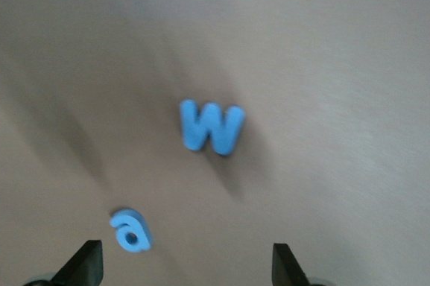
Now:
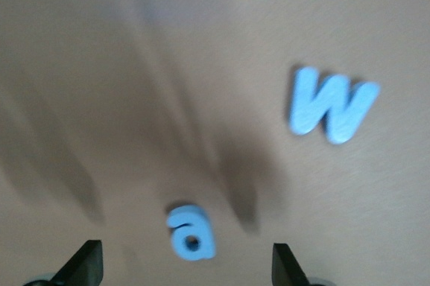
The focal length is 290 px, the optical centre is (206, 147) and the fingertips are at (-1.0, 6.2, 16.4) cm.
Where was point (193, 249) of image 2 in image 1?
[133, 243]
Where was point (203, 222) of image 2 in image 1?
[136, 222]
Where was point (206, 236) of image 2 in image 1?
[142, 234]
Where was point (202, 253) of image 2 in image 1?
[139, 246]
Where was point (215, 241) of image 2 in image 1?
[149, 237]
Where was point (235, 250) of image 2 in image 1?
[167, 243]
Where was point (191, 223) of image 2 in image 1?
[130, 223]
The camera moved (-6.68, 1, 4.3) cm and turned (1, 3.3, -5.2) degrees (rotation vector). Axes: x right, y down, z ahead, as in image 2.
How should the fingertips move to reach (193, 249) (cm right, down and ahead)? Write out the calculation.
Match in image 1: (133, 243)
Lens distortion: small
With the camera's turn undone = (133, 243) rotated by (-1, -3.3, 5.2) degrees = (106, 242)
Parallax in x = 106 - 193 = -87 px
Pixels from centre = 106 - 206 = -100 px
Depth = (focal length × move right - pixels from centre × move ahead) / parallax = (290 × (-6.68) - (-100) × 4.3) / (-87) = (-1937.2 - (-430)) / (-87) = -1507.2 / (-87) = 17.3 cm
Right of the camera = (x - centre x) × depth / focal length = (193 - 206) × 17.3 / 290 = -0.8 cm
Down from the camera = (y - centre y) × depth / focal length = (249 - 147) × 17.3 / 290 = 6.1 cm
From the fingertips = (right, down, depth) - fingertips = (-0.8, 6.1, 17.3) - (-1.0, 6.2, 16.4) = (0.2, -0.1, 0.9) cm
Between the fingers? maybe
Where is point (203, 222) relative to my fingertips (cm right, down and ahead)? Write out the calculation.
Match in image 1: (136, 222)
Lens distortion: small
With the camera's turn undone = (136, 222) rotated by (-1, -3.3, 5.2) degrees = (111, 221)
Parallax in x = 111 - 203 = -92 px
Pixels from centre = 111 - 206 = -95 px
Depth = (focal length × move right - pixels from centre × move ahead) / parallax = (290 × (-6.68) - (-95) × 4.3) / (-92) = (-1937.2 - (-408.5)) / (-92) = -1528.7 / (-92) = 16.6 cm
Right of the camera = (x - centre x) × depth / focal length = (203 - 206) × 16.6 / 290 = -0.2 cm
Down from the camera = (y - centre y) × depth / focal length = (222 - 147) × 16.6 / 290 = 4.3 cm
From the fingertips = (right, down, depth) - fingertips = (-0.2, 4.3, 16.6) - (-1.0, 6.2, 16.4) = (0.8, -1.9, 0.2) cm
Between the fingers? no
